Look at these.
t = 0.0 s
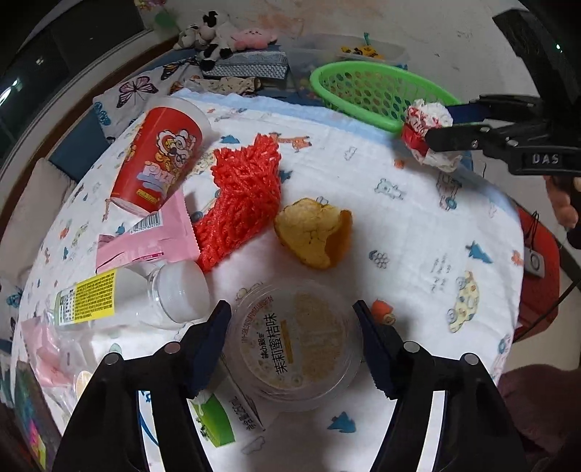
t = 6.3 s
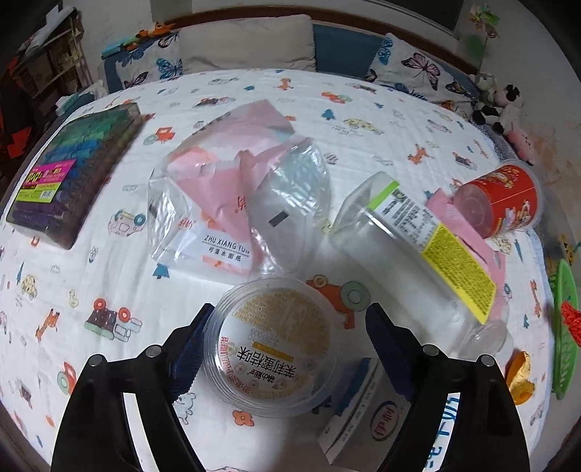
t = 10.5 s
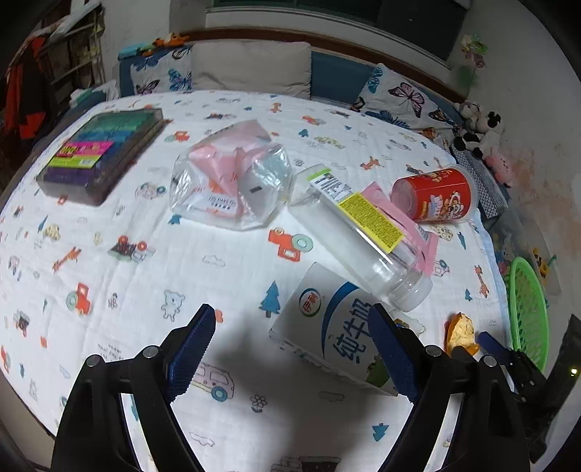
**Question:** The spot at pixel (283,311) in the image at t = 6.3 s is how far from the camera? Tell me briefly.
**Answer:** Its depth is about 10.0 centimetres.

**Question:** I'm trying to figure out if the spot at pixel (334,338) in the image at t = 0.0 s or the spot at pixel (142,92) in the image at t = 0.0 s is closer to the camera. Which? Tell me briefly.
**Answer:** That's the spot at pixel (334,338) in the image at t = 0.0 s.

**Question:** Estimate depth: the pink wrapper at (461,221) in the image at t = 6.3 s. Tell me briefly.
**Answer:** 13.2 centimetres from the camera.

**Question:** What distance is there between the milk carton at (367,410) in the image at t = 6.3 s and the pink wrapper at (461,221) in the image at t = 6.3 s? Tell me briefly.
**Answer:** Around 14.3 centimetres, point to point.

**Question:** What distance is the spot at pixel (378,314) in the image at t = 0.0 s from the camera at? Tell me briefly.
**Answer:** Looks like 13.7 centimetres.

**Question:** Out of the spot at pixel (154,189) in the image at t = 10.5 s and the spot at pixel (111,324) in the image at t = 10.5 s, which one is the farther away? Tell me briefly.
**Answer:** the spot at pixel (154,189) in the image at t = 10.5 s

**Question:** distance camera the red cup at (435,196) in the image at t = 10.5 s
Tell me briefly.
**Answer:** That's 22.6 centimetres.

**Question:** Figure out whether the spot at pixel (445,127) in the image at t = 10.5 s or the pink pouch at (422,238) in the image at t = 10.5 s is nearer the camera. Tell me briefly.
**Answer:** I'd say the pink pouch at (422,238) in the image at t = 10.5 s.

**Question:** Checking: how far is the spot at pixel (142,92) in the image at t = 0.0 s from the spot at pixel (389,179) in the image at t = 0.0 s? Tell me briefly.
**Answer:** They're about 113.8 centimetres apart.

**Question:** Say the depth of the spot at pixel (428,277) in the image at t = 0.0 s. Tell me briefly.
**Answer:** Depth: 14.2 centimetres.

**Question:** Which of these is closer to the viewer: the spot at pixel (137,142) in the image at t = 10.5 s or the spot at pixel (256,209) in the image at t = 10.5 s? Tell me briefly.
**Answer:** That's the spot at pixel (256,209) in the image at t = 10.5 s.

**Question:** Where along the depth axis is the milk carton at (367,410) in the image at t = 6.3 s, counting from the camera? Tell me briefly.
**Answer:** 7.9 centimetres, roughly.

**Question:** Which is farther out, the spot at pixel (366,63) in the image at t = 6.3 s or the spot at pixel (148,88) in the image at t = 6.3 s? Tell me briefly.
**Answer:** The spot at pixel (366,63) in the image at t = 6.3 s sits farther back.

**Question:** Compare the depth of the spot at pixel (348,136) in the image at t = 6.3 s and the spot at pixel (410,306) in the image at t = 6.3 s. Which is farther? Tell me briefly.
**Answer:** It's the spot at pixel (348,136) in the image at t = 6.3 s.

